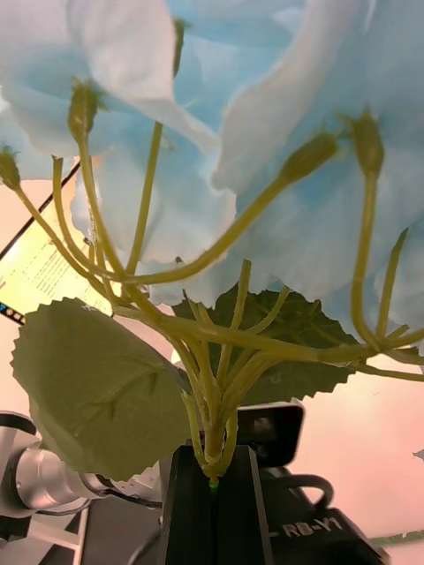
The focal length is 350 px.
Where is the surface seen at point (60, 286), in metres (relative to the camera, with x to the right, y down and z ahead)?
(-0.789, 0.014, 1.860)

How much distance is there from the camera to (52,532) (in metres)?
2.61

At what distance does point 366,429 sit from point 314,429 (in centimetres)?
7.6

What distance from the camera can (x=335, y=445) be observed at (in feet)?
1.33

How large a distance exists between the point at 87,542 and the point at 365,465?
2.85 meters

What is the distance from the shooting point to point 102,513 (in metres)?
2.51

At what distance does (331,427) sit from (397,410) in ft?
0.29

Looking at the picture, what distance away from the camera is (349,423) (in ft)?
1.34

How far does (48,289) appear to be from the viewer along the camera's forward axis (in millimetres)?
1828

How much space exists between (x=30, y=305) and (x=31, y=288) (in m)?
0.09

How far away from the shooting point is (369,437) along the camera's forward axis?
14.87 inches

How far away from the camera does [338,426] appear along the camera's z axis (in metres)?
0.42

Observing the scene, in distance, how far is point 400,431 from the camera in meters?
0.35

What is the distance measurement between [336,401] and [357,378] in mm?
40

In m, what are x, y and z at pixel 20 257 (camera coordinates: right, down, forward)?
(-0.973, -0.138, 1.798)

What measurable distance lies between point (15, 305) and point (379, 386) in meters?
1.78

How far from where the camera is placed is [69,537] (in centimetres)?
260.1

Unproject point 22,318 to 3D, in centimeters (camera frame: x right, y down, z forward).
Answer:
(-93.5, 17.4, 174.4)
